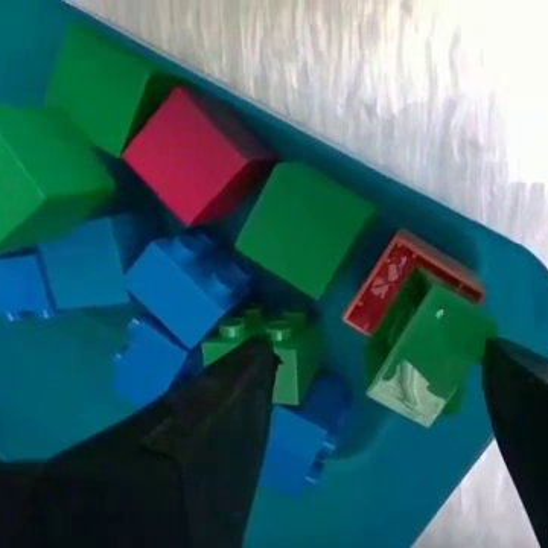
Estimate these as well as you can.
<question>If this photo were flipped vertically, which side would the green cube at (12,172) be on, left or right?</question>
<answer>Left.</answer>
<question>Say someone nudges the teal rectangular plastic tray at (6,379) straight toward the middle of the picture. Would it slide right or left?</question>
<answer>Right.</answer>
